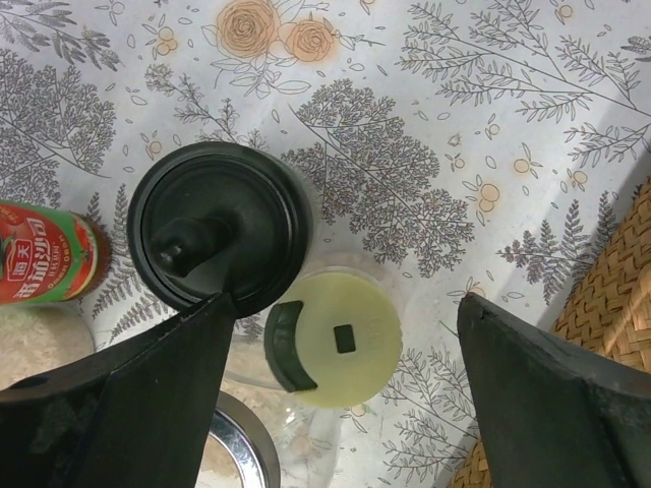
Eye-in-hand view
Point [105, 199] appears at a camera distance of 0.276 meters.
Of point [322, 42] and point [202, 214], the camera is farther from point [322, 42].
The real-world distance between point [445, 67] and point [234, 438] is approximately 0.227 meters.
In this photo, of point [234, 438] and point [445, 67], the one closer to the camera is point [234, 438].
